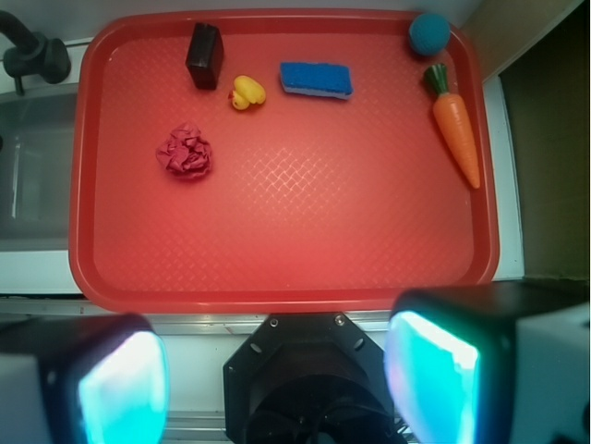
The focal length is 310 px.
### Report the depth value at the red tray. Report lengths in centimetres. Just the number.
29

### How wide do my fingers need to spread to hold the blue sponge in centimetres? Just the number.
3

### How far should the jaws open to grab the crumpled red cloth in centimetres? Just the number.
5

### need distance the yellow rubber duck near [247, 92] to the blue sponge near [316, 79]
Report lengths in centimetres. Just the number.
7

### Measure the toy carrot near [455, 134] to the grey faucet near [33, 56], straight line. Report lengths in centimetres. Just the number.
43

